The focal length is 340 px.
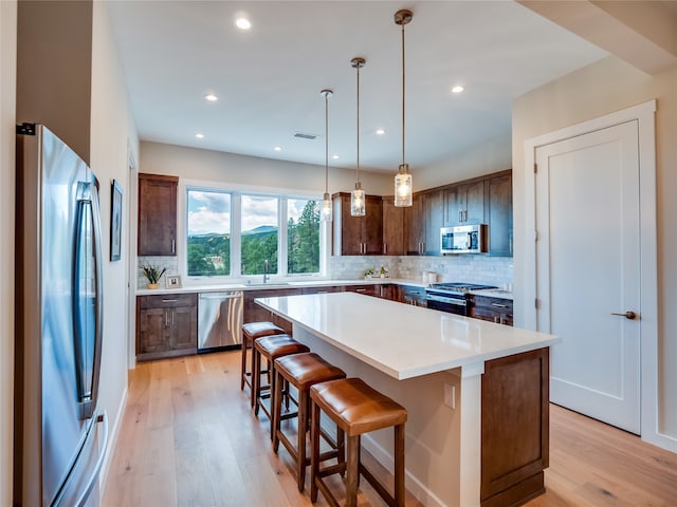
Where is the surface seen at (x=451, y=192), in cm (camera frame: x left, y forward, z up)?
(-165, 502, 89)

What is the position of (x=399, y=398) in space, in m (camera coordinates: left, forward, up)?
(-0.36, 2.03, -0.87)

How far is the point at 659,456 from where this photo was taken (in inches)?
88.9

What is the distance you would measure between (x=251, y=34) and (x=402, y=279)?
4865 mm

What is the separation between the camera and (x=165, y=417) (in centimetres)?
281

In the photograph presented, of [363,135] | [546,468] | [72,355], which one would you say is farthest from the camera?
[363,135]

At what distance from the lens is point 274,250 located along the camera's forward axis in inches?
221

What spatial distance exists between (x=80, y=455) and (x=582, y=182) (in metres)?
3.62

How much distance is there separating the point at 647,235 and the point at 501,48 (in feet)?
5.63

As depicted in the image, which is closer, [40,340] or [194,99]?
[40,340]

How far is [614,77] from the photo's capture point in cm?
261

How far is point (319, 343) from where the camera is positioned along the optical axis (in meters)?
3.04

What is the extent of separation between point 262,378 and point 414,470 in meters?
2.33

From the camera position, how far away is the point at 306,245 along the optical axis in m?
5.91

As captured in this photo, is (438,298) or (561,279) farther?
(438,298)

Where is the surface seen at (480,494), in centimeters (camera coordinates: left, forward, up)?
(-69, 166, -118)

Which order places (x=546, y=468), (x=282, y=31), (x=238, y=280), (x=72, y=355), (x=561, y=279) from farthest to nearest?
(x=238, y=280) → (x=561, y=279) → (x=282, y=31) → (x=546, y=468) → (x=72, y=355)

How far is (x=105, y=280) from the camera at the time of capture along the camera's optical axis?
209 cm

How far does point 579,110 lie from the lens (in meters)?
2.83

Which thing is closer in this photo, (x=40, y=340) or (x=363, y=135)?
(x=40, y=340)

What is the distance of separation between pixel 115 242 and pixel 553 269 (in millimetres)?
3594

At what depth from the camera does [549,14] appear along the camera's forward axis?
1.77m

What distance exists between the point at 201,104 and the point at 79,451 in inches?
126
